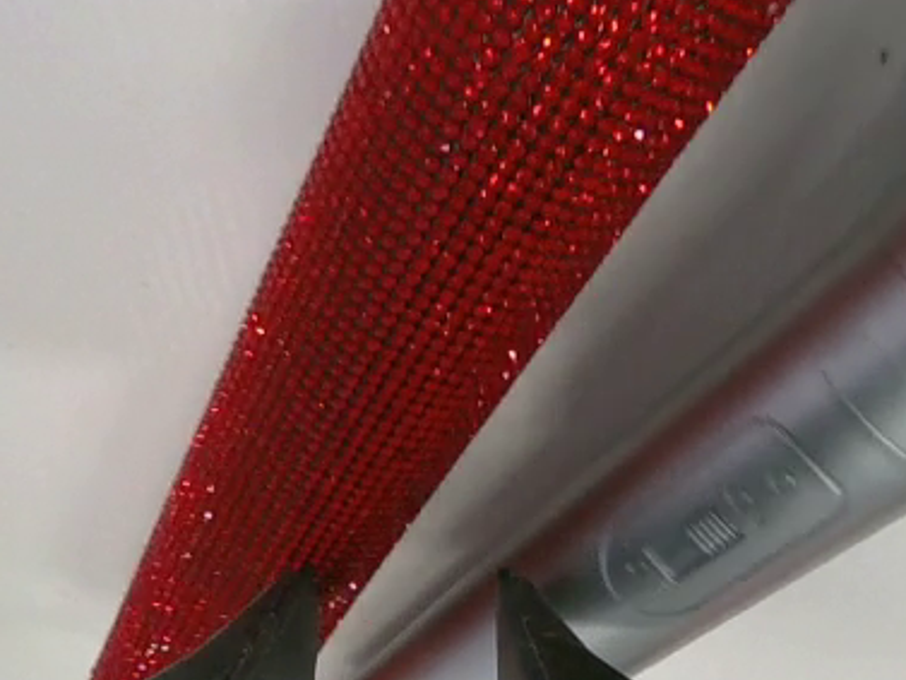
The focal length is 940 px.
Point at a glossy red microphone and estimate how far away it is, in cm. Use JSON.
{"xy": [561, 32], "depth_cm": 9.9}
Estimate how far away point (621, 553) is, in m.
0.141
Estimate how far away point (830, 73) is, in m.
0.125
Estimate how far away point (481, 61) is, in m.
0.104
